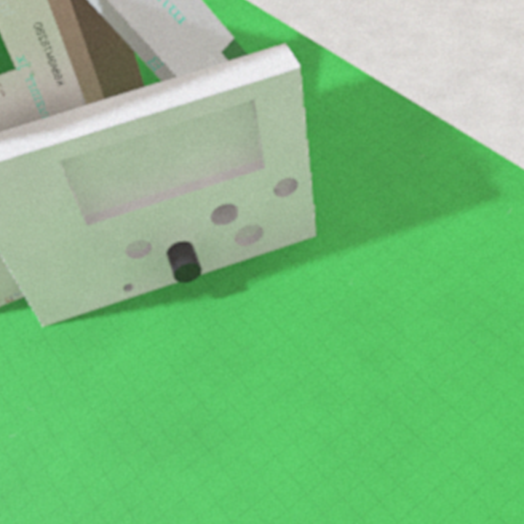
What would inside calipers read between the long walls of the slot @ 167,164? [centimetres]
approx. 4.6 cm

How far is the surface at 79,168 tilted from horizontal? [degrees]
approx. 90 degrees

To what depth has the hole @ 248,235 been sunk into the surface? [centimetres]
approx. 0.6 cm

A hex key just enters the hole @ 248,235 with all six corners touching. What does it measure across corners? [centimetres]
approx. 1.7 cm

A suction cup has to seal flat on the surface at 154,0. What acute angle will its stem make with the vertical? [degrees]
approx. 50 degrees

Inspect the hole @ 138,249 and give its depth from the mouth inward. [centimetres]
approx. 0.5 cm

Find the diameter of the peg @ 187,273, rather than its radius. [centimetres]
approx. 1.6 cm

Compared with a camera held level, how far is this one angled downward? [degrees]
approx. 51 degrees

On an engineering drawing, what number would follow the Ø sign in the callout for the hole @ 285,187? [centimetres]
approx. 1.4 cm

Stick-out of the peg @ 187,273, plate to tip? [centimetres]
approx. 1.7 cm

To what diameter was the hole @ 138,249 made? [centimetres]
approx. 1.4 cm

